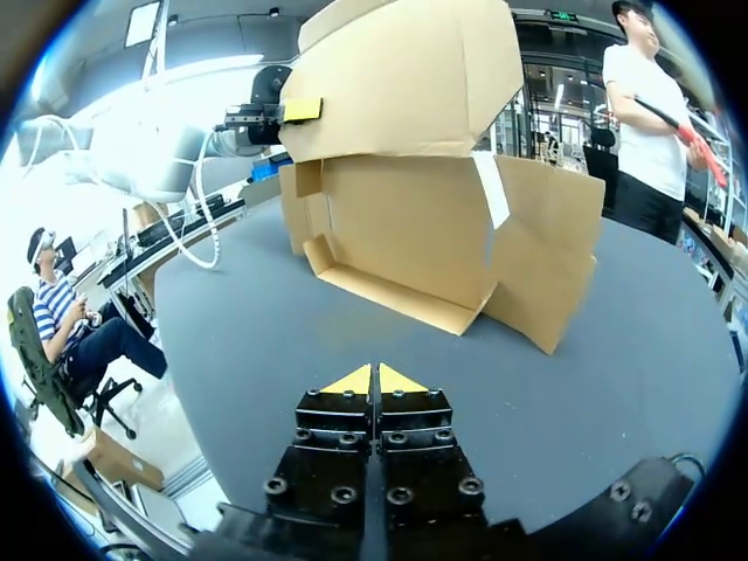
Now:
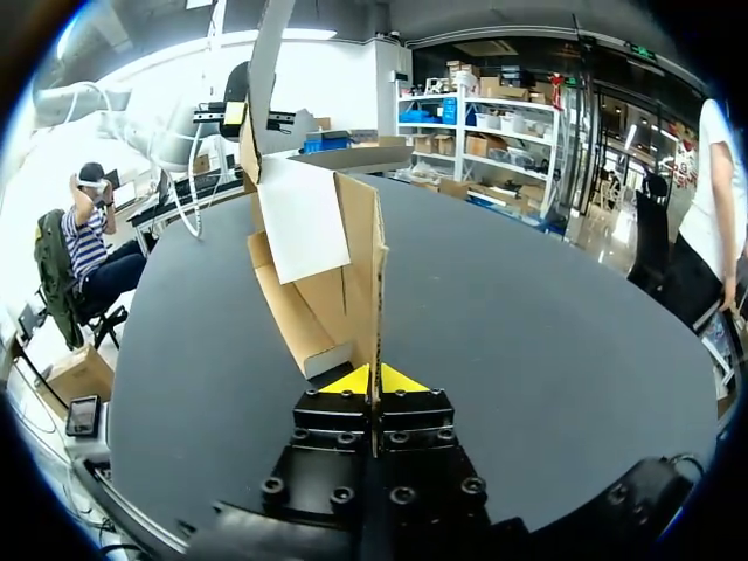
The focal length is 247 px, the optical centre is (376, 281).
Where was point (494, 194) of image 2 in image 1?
hidden
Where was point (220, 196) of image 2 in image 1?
[188, 238]
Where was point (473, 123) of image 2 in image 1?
hidden
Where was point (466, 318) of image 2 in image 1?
hidden
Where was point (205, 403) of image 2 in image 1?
hidden
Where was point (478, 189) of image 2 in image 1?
hidden
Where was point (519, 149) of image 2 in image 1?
hidden
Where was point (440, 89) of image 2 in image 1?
hidden
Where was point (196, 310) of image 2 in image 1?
[279, 329]
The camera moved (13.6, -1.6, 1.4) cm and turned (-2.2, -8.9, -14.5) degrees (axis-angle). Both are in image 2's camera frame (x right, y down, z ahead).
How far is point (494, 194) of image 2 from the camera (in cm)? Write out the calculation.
Match in image 1: hidden, so can't triangulate
Estimated depth: about 230.8 cm
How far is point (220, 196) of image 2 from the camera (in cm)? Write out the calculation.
Match in image 1: (188, 238)
Lens distortion: too large to triangulate
Estimated depth: about 110.7 cm
